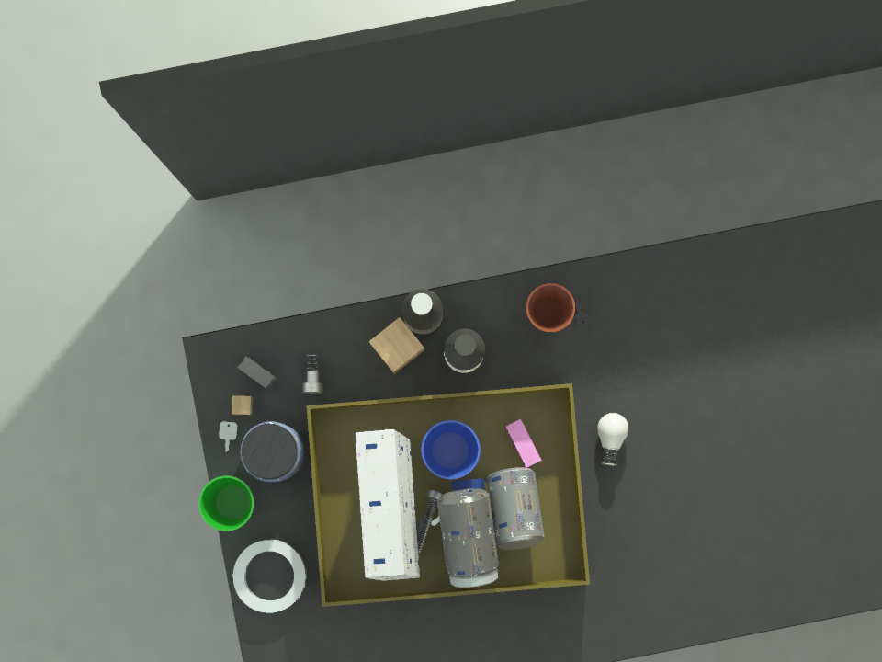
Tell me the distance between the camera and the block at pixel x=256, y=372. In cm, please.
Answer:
301 cm.
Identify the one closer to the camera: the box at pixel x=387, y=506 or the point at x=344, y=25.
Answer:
The box at pixel x=387, y=506.
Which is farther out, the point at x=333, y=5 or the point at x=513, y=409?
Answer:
The point at x=333, y=5.
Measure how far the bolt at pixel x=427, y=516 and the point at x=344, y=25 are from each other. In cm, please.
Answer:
123 cm.
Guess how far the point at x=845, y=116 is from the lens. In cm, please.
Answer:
382 cm.
